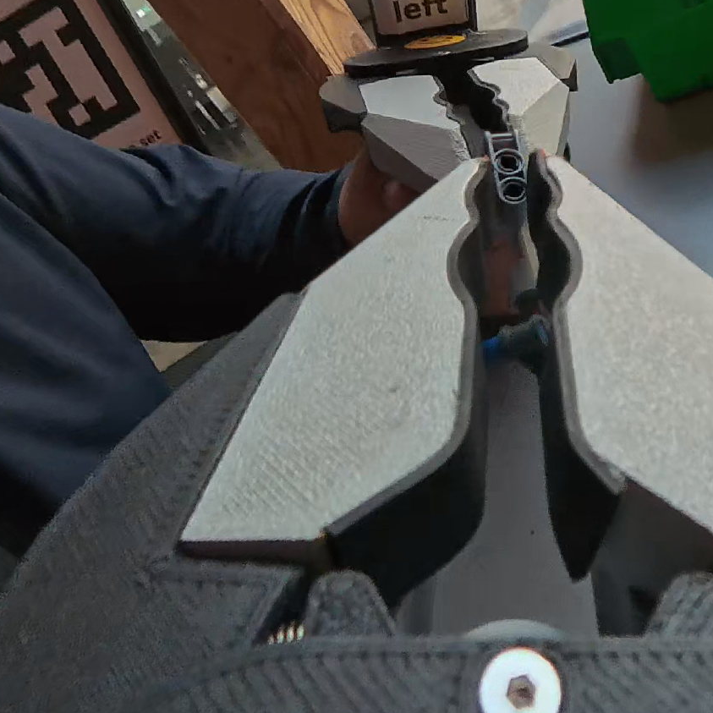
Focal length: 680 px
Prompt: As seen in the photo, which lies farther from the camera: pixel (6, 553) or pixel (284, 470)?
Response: pixel (6, 553)

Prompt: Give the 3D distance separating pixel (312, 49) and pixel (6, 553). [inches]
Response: 30

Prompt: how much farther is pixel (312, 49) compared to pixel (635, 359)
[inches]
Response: 33

